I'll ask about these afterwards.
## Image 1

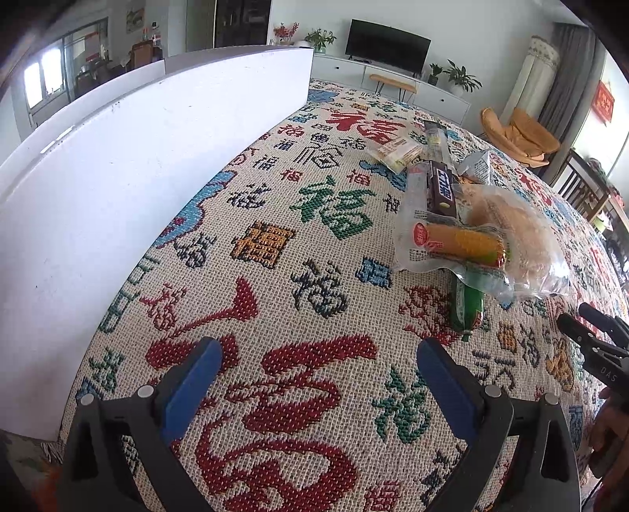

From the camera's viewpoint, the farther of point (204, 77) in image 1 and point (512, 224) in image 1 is point (512, 224) in image 1.
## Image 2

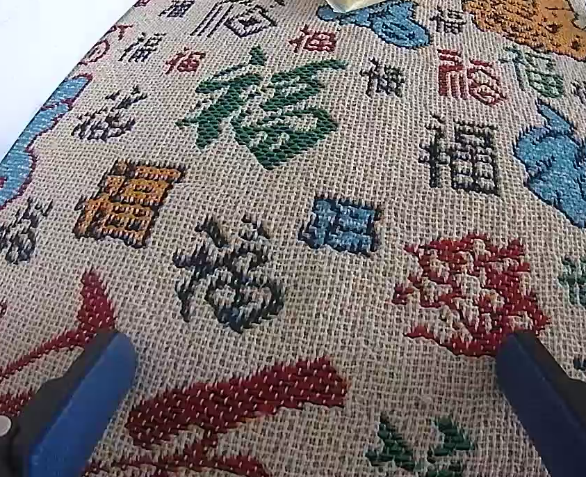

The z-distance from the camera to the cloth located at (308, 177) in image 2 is 6 in.
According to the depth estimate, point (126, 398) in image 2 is 4 in from the camera.
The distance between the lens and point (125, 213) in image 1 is 4 in.
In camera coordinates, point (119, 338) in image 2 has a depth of 4 in.
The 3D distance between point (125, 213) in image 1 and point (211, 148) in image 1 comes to 4 in.
